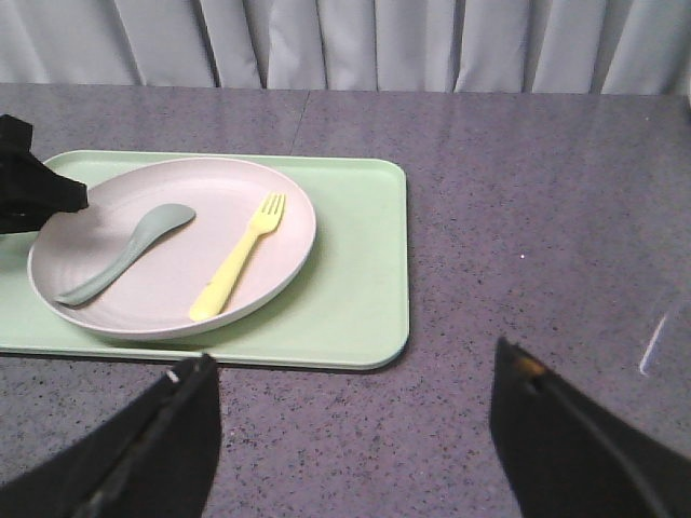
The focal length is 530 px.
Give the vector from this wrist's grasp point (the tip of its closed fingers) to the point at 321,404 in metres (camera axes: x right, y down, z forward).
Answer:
(-0.017, 0.071, 0.230)

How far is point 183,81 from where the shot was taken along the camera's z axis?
0.738 metres

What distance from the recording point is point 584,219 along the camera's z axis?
491mm

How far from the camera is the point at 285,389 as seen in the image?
1.166 feet

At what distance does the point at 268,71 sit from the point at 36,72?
1.079ft

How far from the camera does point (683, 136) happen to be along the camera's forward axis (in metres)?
0.605

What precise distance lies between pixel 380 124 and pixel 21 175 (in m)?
0.390

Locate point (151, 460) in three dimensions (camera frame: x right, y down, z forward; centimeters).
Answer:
(-2.9, 3.3, 8.2)

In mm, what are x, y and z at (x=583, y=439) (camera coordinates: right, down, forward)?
(35, 28, 77)

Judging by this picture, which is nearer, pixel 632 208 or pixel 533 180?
pixel 632 208

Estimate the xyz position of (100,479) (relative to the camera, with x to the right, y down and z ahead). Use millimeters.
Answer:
(-32, 31, 70)

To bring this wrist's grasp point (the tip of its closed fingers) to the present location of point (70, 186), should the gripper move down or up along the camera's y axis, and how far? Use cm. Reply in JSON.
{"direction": "up", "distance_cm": 8.0}

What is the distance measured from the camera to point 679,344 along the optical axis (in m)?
0.379

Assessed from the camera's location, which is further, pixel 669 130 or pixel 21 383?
pixel 669 130

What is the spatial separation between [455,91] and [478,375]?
46.0 cm

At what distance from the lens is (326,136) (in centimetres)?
62.4

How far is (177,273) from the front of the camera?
438 millimetres

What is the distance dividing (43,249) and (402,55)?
1.585 feet

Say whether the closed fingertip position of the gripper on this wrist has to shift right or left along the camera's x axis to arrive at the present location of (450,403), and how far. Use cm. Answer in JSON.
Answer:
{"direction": "right", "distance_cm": 6.7}

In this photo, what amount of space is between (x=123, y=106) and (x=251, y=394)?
491 millimetres

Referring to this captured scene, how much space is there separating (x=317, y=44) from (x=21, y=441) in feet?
1.817

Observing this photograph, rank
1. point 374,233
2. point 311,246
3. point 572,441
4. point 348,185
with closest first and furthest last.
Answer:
1. point 572,441
2. point 311,246
3. point 374,233
4. point 348,185

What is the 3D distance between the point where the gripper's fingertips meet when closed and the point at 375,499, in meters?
0.214

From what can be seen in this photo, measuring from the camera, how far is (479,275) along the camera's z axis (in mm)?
436

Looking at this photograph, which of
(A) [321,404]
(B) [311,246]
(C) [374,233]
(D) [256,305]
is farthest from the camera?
(C) [374,233]

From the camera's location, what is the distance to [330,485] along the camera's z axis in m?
0.306

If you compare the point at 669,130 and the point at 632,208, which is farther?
the point at 669,130
